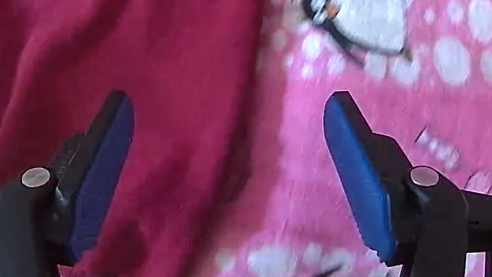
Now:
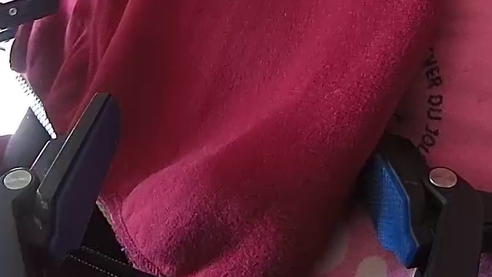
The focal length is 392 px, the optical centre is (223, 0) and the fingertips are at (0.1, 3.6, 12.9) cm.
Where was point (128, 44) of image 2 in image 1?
[18, 119]
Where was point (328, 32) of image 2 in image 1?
[174, 119]
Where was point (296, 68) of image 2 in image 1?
[152, 139]
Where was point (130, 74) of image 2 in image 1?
[23, 142]
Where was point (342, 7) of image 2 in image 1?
[182, 98]
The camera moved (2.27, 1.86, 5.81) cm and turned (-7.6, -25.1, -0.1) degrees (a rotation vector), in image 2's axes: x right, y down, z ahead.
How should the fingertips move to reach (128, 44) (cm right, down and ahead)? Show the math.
Same point in image 1: (18, 119)
Lens distortion: too large to triangulate
Depth: about 18.1 cm
Right of the camera = (x - centre x) * depth / focal length = (128 - 223) * 18.1 / 392 = -4.4 cm
Down from the camera = (y - centre y) * depth / focal length = (44 - 0) * 18.1 / 392 = 2.0 cm
Offset = (right, down, depth) - fingertips = (-4.4, 2.0, 18.1) - (0.1, 3.6, 12.9) = (-4.5, -1.6, 5.2) cm
Between the fingers? no
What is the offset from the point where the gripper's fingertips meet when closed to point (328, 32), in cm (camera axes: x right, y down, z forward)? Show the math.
Same point in image 1: (174, 119)
Lens distortion: too large to triangulate
Depth: about 11.6 cm
Right of the camera = (x - centre x) * depth / focal length = (328 - 223) * 11.6 / 392 = 3.1 cm
Down from the camera = (y - centre y) * depth / focal length = (32 - 0) * 11.6 / 392 = 0.9 cm
Offset = (right, down, depth) - fingertips = (3.1, 0.9, 11.6) - (0.1, 3.6, 12.9) = (3.0, -2.7, -1.3) cm
Between the fingers? no
